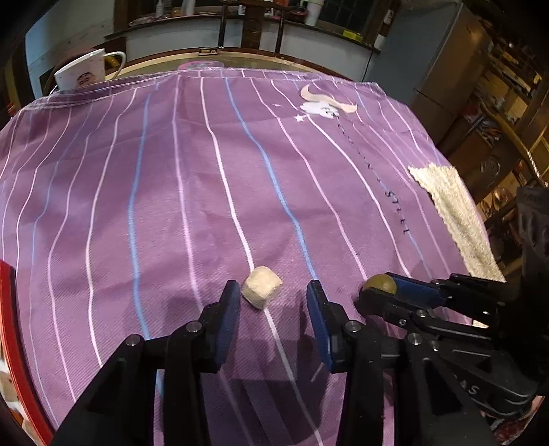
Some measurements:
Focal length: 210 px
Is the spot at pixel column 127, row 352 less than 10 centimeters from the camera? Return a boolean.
True
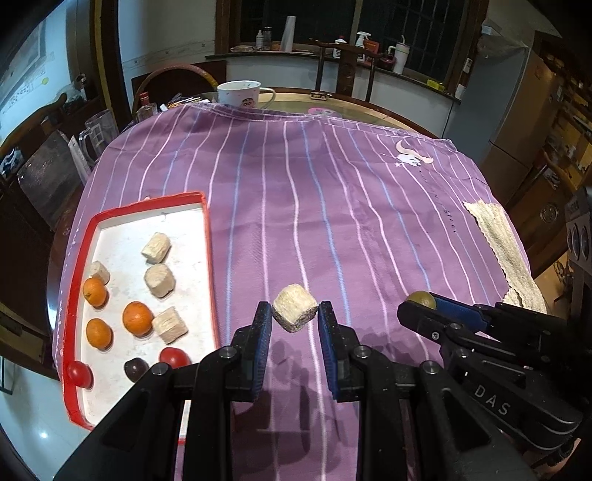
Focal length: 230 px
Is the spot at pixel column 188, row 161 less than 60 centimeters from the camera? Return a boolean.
True
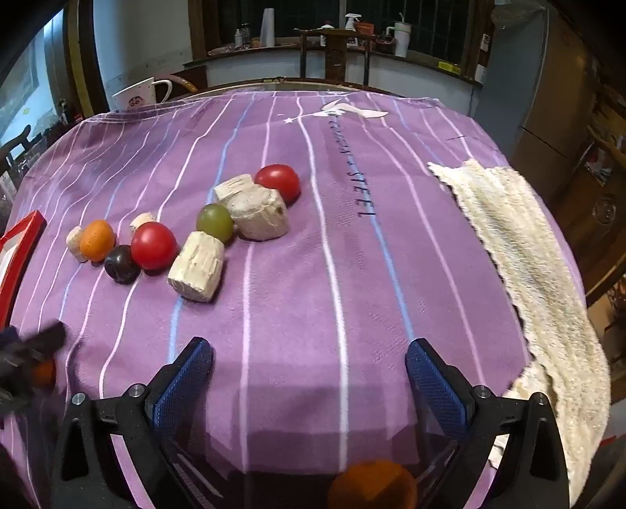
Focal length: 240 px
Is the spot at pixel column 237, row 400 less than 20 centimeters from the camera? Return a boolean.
True
